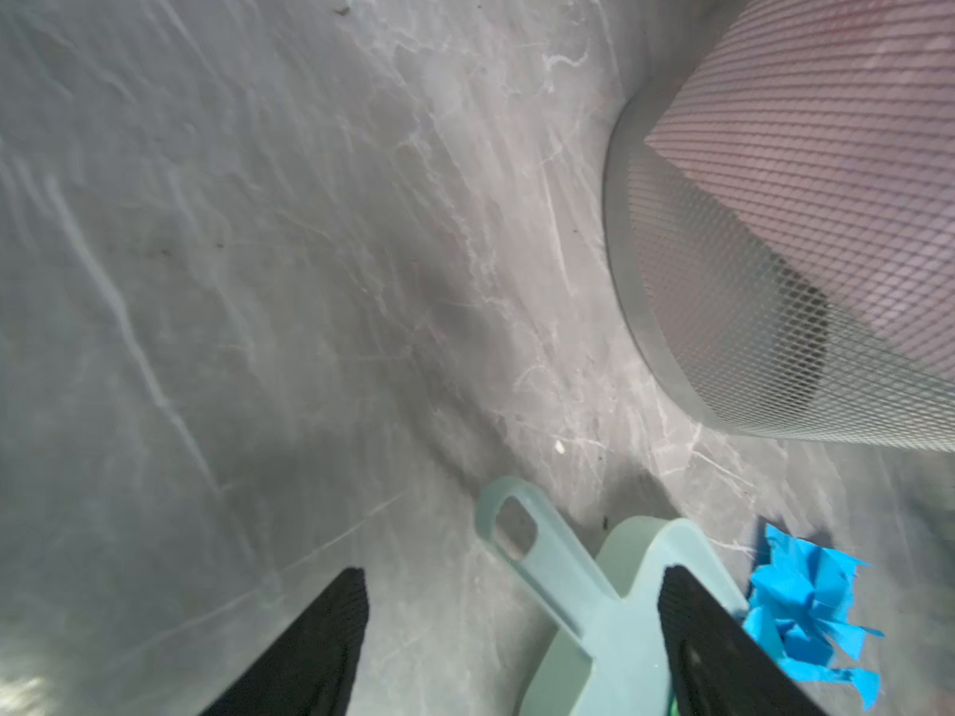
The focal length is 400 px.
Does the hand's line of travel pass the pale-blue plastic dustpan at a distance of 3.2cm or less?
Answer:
No.
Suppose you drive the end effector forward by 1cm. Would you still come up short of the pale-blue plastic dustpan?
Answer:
Yes.
